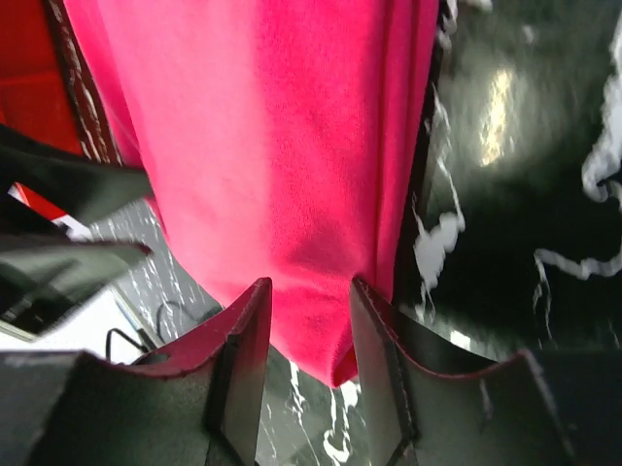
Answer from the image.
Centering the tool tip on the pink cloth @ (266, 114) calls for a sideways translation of 0.014 m left.
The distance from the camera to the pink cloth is 0.123 m.
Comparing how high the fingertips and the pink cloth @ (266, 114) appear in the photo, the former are lower.
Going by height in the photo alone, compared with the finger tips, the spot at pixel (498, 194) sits higher.
